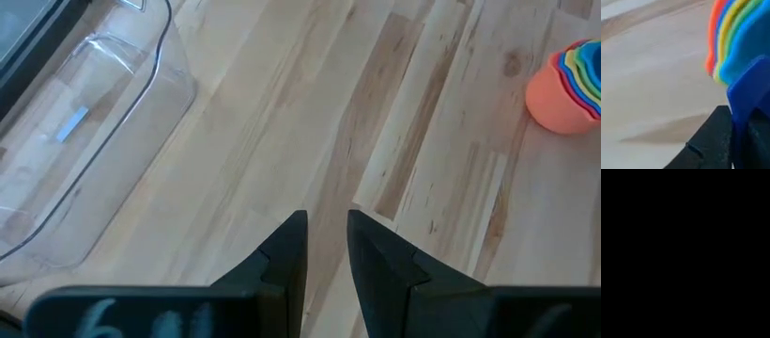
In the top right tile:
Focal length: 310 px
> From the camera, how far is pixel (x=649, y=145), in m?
0.282 m
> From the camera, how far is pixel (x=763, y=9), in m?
0.119 m
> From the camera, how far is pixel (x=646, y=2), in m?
0.208 m
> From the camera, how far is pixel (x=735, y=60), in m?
0.135 m
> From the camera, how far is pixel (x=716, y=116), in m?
0.094 m
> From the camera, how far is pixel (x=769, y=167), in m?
0.068 m
